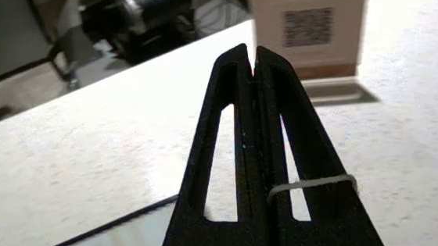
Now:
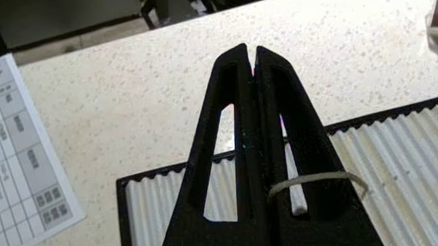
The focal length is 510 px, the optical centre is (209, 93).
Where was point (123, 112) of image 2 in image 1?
[1, 193]
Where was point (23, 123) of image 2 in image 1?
out of view
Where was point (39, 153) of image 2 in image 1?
out of view
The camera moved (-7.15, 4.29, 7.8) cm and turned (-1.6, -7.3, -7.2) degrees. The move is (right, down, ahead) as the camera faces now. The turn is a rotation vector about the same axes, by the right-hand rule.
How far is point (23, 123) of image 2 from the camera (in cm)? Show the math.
In image 1: out of view, so can't triangulate
Estimated depth: about 42.3 cm
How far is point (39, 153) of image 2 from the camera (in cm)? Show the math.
In image 1: out of view, so can't triangulate
Estimated depth: about 39.9 cm
